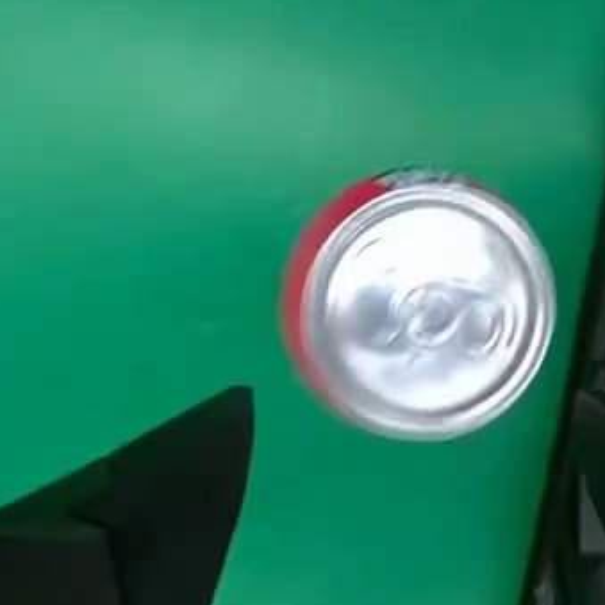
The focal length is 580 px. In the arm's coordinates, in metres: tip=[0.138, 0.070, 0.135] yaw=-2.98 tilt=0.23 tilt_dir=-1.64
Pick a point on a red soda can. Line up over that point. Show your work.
Red soda can: pixel (422, 311)
Spot straight below the gripper: (411, 392)
Gap right in the picture ≈ 0.002 m
Gap up in the picture ≈ 0.017 m
Picture right, in the arm's axes = (cos(yaw), sin(yaw)) = (cos(-2.98), sin(-2.98)) = (-0.987, -0.161)
Picture up, in the arm's axes = (-sin(yaw), cos(yaw)) = (0.161, -0.987)
Move = gap right × picture right + gap up × picture up = 0.002 × (-0.987, -0.161) + 0.017 × (0.161, -0.987) = (0.001, -0.017) m
New position = tip + move = (0.138, 0.070) + (0.001, -0.017) = (0.139, 0.053) m
Distance to move = √(0.001² + (-0.017)²) = 0.017 m
Lined up before moving (within 0.02 m)? 0.017 < 0.02, so yes
